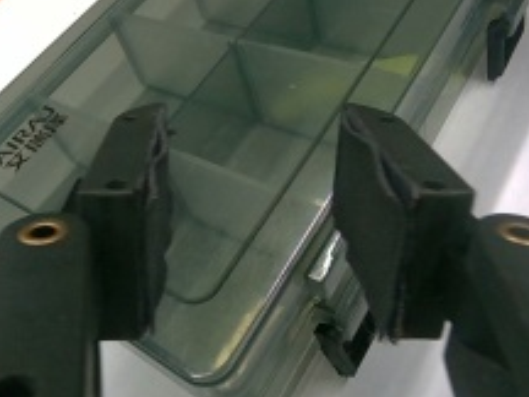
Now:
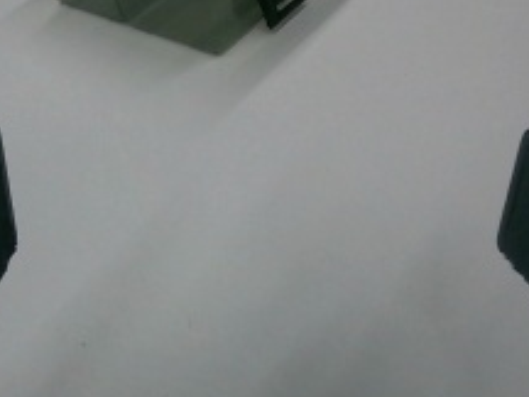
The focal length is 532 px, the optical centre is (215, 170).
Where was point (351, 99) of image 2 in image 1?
out of view
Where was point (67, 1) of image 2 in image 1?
hidden
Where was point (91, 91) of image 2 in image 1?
out of view
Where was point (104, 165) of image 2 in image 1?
out of view
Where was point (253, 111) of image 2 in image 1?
out of view
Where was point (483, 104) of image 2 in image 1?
out of view
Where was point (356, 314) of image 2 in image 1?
out of view
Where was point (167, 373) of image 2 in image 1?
out of view
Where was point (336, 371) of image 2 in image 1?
out of view
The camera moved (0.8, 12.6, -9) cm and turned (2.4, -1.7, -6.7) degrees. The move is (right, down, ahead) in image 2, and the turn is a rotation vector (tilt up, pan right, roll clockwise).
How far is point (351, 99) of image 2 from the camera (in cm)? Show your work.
In image 1: out of view, so can't triangulate
Depth ≈ 19.3 cm
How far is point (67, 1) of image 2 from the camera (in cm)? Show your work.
In image 1: hidden, so can't triangulate
Depth ≈ 29.1 cm
